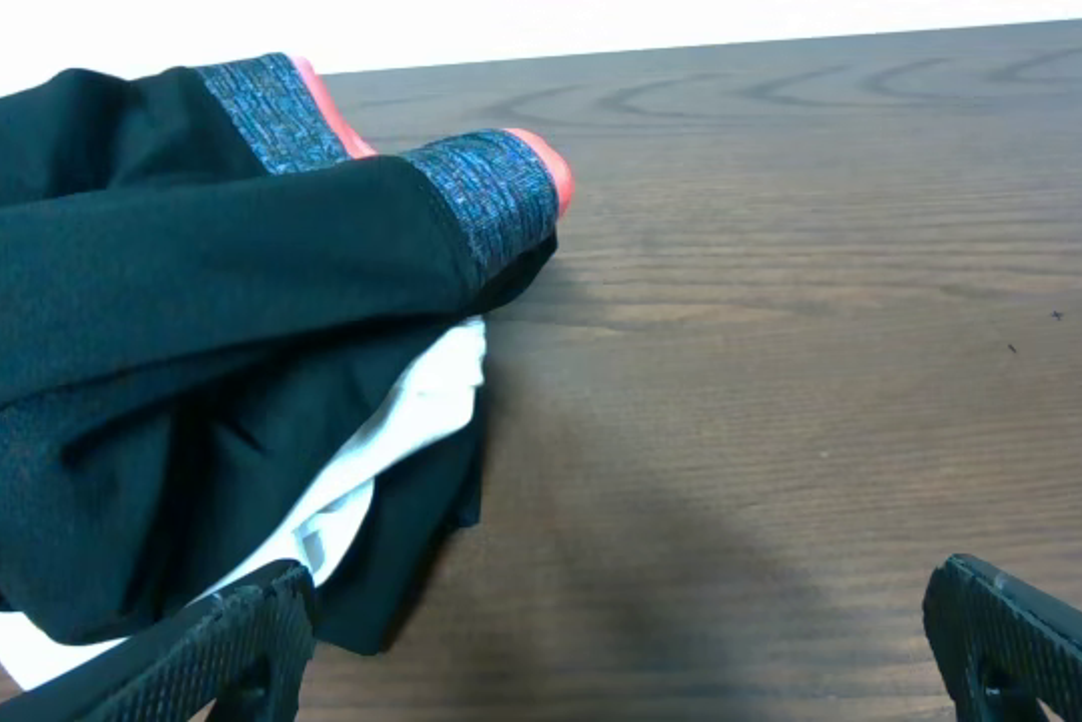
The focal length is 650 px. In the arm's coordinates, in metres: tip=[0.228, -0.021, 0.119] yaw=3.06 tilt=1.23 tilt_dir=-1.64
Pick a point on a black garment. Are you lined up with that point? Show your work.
Black garment: at (215, 297)
Spot straight below the gripper: below the picture
Offset right in the picture ≈ -0.093 m
Offset up in the picture ≈ 0.070 m
Picture right, in the arm's axes = (cos(yaw), sin(yaw)) = (cos(3.06), sin(3.06)) = (-0.997, 0.082)
Picture up, in the arm's axes = (-sin(yaw), cos(yaw)) = (-0.082, -0.997)
Move = offset right × picture right + offset up × picture up = -0.093 × (-0.997, 0.082) + 0.070 × (-0.082, -0.997) = (0.087, -0.077) m
Target = tip + move = (0.228, -0.021) + (0.087, -0.077) = (0.315, -0.098) m
Length of the move = √(0.087² + (-0.077)²) = 0.116 m
Lined up (within 0.02 m)? 0.116 ≥ 0.02, so no
